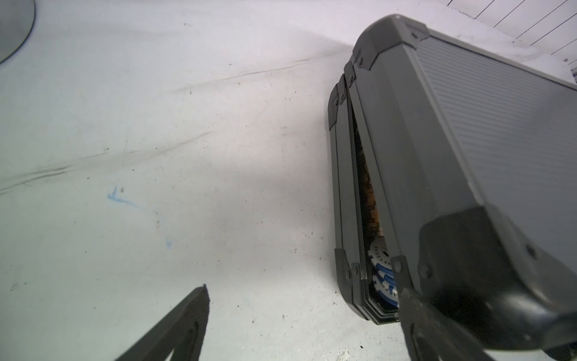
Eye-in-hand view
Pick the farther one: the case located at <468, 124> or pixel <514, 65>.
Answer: pixel <514, 65>
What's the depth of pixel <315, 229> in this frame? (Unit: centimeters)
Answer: 19.0 cm
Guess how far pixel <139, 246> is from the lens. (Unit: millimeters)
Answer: 146 mm
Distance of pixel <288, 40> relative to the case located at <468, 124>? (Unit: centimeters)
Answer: 20.9 cm
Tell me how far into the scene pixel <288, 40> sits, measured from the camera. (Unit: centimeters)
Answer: 24.6 cm
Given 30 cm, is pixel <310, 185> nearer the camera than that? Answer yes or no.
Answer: yes
